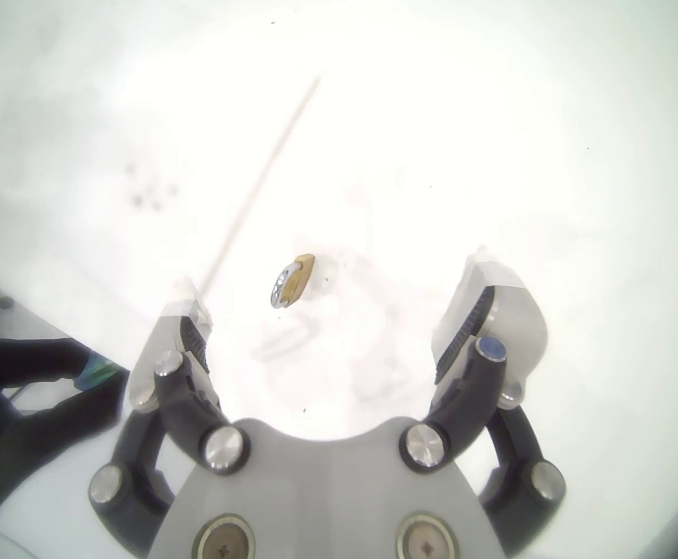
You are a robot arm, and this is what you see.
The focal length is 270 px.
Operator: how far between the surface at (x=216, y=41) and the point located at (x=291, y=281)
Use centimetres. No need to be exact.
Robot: 23
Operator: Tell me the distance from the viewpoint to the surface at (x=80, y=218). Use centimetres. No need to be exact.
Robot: 28
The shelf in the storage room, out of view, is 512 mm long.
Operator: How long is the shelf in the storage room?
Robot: The shelf in the storage room is 512 mm long.
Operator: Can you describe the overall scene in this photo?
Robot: A robotic gripper with two open fingers is seen from above, over a bright white surface with faint smudges and a long faint line. A small item lies on the surface ahead of the gripper. Something black with a green-blue patch is partly visible at the left edge.
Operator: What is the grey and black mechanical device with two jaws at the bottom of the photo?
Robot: A robotic gripper
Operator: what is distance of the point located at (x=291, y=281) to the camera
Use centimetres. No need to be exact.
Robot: 22
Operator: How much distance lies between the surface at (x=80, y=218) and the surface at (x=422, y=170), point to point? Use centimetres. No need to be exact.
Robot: 36
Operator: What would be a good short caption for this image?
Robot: Open gripper above a white surface
